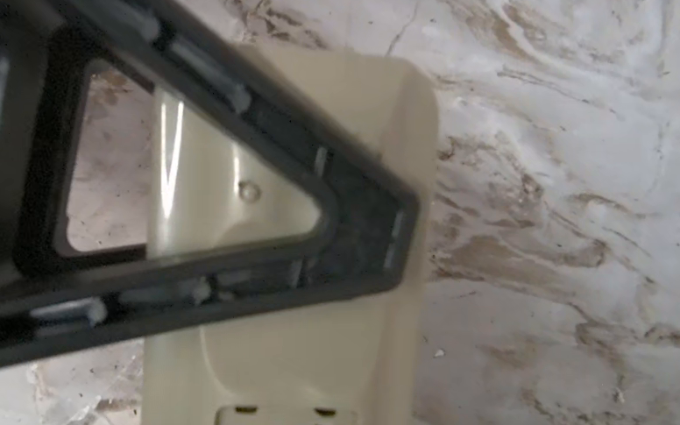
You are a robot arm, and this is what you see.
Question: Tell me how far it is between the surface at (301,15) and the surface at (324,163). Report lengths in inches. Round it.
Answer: 8 inches

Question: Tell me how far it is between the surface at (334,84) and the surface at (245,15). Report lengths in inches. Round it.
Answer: 8 inches

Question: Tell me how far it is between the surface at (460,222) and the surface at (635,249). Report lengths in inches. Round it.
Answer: 3 inches

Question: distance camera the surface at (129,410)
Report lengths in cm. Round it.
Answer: 21 centimeters

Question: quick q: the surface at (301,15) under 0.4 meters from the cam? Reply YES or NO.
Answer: YES

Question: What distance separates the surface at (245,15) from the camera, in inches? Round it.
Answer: 11 inches

